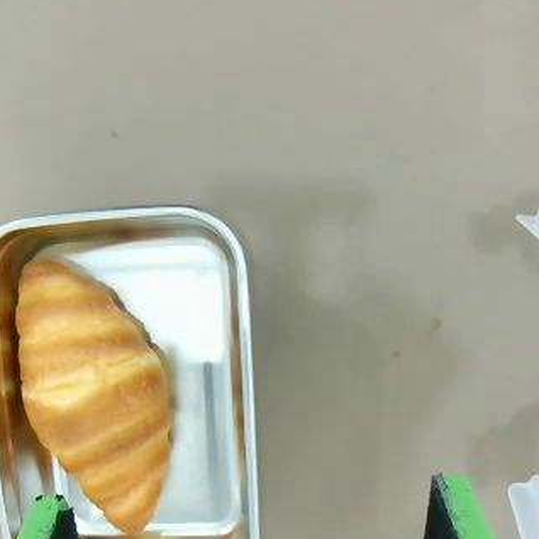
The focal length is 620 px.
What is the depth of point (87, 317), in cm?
28.6
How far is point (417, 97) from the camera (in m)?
0.291
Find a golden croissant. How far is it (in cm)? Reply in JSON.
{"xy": [95, 382], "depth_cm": 27.7}
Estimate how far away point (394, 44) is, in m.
0.287
